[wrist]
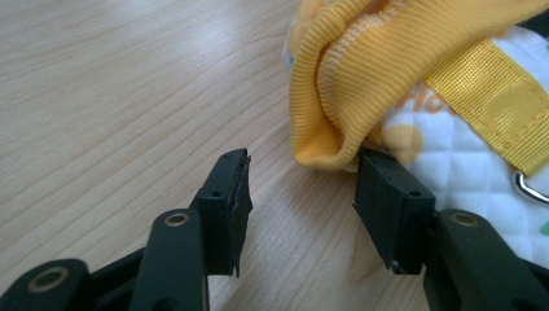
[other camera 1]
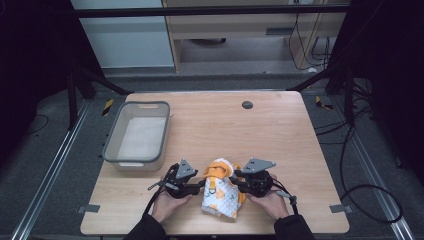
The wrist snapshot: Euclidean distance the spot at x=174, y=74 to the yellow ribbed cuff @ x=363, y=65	0.120 m
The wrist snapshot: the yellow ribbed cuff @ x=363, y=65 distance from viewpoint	0.092 m
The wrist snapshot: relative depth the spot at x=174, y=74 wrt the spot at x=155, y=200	0.043 m
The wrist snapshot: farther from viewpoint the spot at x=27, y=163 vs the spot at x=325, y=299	the spot at x=27, y=163
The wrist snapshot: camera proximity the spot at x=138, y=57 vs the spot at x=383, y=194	the spot at x=383, y=194
